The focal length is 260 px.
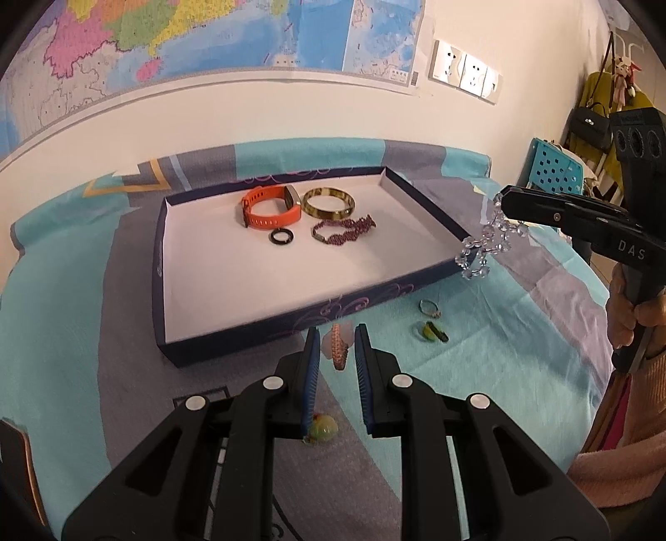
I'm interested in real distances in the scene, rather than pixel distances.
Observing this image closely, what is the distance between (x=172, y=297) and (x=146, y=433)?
0.362 feet

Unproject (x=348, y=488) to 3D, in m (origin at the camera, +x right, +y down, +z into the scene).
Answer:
(0.007, 0.126, 0.106)

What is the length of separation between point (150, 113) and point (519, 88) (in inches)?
32.98

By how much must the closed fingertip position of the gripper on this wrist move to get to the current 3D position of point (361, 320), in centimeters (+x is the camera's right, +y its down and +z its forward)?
(2.0, 0.6, 6.4)

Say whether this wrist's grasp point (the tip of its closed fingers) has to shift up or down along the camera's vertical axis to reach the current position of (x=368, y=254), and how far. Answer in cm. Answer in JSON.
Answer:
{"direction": "up", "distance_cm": 4.9}

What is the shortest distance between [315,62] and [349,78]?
6.3 centimetres

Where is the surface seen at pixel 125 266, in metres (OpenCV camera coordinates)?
(-0.205, -0.002, 0.188)

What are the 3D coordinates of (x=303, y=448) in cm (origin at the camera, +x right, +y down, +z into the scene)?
(-1.9, 10.5, 12.2)

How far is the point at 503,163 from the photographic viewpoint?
624 mm

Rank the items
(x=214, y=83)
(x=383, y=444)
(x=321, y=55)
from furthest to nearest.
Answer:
(x=321, y=55) > (x=214, y=83) > (x=383, y=444)

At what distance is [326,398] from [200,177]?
0.318m

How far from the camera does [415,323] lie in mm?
199

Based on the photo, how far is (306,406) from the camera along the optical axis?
0.072 metres

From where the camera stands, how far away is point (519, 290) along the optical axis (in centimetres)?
24.4

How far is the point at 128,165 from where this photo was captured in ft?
0.808

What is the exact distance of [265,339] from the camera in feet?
0.536

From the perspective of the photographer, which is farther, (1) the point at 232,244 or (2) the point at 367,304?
(1) the point at 232,244

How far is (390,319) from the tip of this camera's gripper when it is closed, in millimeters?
81

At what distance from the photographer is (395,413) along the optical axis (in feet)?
0.222

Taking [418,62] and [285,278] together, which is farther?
[418,62]

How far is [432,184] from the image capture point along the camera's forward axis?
0.392m

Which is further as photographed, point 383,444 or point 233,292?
point 233,292

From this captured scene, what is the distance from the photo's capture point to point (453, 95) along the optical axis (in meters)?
0.398

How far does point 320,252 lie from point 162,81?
305 millimetres

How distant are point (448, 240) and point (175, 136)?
0.379 meters

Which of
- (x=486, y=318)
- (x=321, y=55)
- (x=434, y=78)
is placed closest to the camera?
(x=486, y=318)

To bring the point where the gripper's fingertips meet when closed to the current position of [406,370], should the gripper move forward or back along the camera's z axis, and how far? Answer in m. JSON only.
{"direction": "forward", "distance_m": 0.038}
